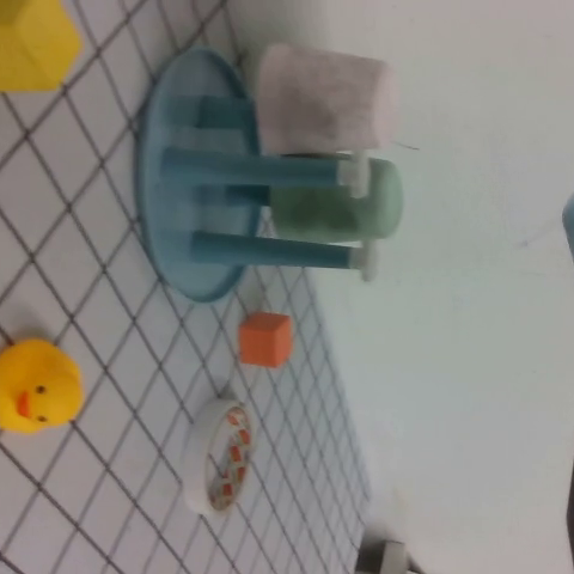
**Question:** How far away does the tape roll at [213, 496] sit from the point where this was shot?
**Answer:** 60.1cm.

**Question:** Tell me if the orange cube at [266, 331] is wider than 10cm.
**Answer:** No.

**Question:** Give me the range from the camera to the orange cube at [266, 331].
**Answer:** 63.4cm.

